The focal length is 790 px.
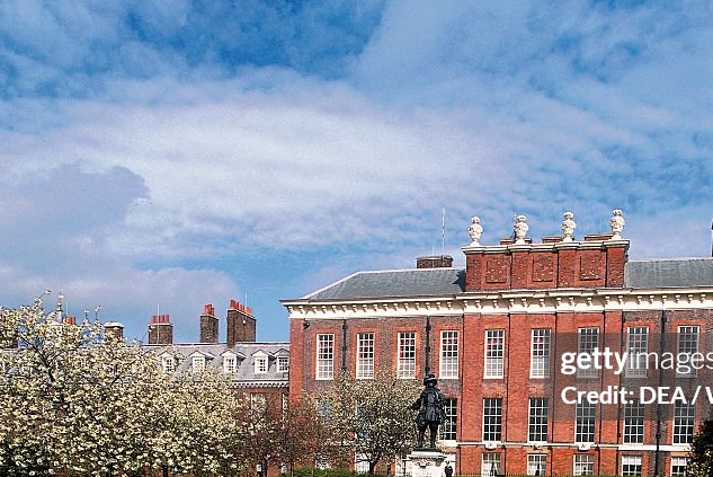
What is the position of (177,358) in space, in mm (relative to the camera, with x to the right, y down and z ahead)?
(-7348, 4964, 33514)

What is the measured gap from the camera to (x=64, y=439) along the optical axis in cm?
2603

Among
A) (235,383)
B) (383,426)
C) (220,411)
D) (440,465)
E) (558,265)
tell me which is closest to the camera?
(440,465)

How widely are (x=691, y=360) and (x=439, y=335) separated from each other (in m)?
14.1

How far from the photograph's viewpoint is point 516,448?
43.3 metres

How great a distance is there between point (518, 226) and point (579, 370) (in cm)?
886

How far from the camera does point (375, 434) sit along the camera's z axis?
1451 inches

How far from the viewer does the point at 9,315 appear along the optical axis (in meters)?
28.1

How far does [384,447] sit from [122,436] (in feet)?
45.9

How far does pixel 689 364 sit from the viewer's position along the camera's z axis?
40.3 meters

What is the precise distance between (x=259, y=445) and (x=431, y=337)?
2061 cm

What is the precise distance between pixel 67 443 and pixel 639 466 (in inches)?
1132

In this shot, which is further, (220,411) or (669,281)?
(669,281)

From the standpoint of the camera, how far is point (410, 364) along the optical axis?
46626 mm

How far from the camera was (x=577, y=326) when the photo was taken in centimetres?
4266

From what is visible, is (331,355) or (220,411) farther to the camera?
(331,355)

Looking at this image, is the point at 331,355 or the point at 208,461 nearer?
the point at 208,461

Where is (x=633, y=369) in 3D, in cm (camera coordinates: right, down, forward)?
(1492, 706, 4130)

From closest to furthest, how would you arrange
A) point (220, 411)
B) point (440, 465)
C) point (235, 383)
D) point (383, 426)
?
point (440, 465) < point (220, 411) < point (383, 426) < point (235, 383)

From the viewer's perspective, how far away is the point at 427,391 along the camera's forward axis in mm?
26313

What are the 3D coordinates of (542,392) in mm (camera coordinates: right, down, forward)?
(10405, 8656, 43349)

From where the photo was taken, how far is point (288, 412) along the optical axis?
2867cm

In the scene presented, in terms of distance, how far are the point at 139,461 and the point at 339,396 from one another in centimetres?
1459
